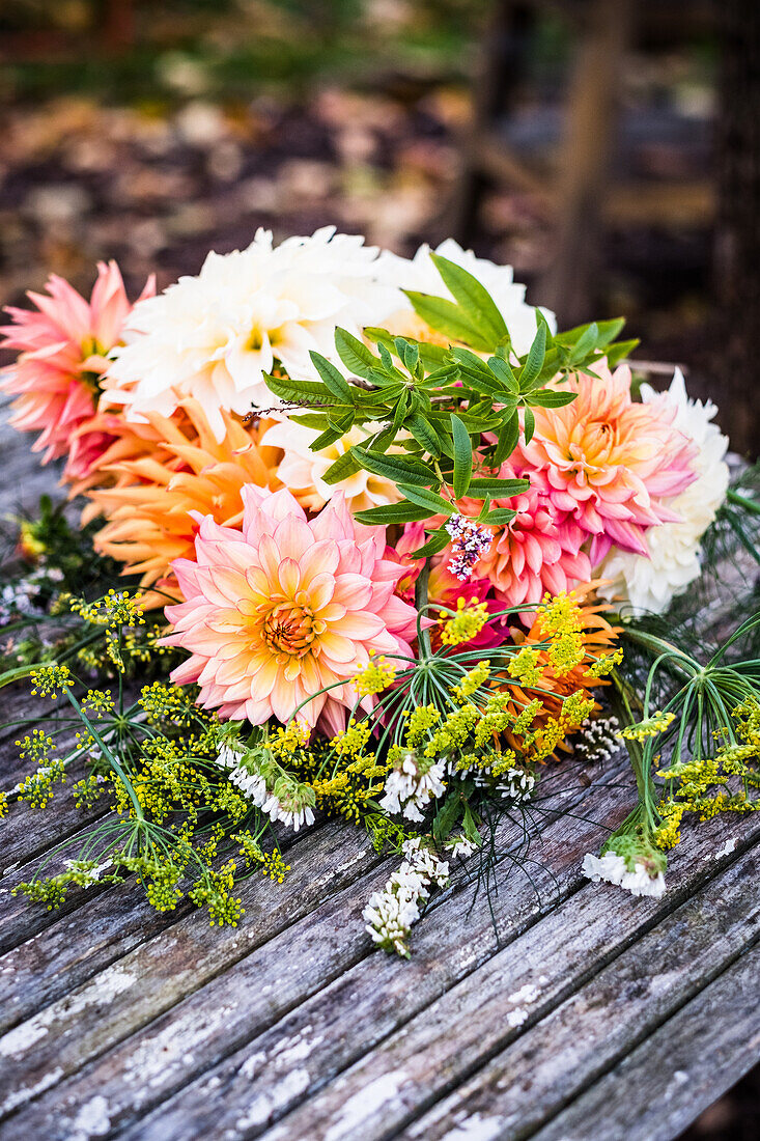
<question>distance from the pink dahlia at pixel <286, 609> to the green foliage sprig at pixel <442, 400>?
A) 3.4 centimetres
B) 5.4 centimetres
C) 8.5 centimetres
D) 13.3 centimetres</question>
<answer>D</answer>
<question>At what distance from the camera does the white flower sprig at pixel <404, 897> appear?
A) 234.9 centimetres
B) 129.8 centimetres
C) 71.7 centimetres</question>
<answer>C</answer>
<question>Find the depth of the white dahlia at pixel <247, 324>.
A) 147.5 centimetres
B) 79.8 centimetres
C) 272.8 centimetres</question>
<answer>B</answer>
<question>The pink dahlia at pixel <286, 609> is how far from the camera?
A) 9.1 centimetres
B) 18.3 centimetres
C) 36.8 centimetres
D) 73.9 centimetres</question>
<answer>D</answer>
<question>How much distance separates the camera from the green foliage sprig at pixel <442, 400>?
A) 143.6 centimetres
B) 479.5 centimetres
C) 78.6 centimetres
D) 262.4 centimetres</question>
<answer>C</answer>
